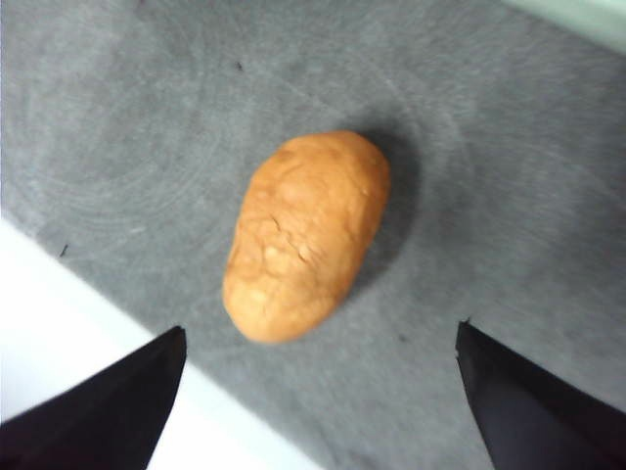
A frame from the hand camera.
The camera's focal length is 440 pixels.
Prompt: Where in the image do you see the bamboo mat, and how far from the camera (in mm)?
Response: I can't answer that: there isn't a bamboo mat in the photo.

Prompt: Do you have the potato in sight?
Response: yes

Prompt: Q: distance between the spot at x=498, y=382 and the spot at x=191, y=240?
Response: It's about 167 millimetres.

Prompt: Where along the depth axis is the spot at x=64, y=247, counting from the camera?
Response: Approximately 249 millimetres.

